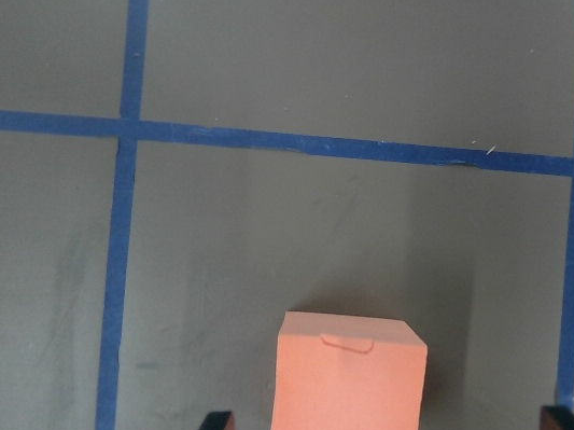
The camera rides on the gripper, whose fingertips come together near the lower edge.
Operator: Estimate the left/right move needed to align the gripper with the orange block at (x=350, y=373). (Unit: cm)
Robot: left: 1.1 centimetres
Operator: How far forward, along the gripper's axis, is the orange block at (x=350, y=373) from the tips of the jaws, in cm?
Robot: 4.0 centimetres
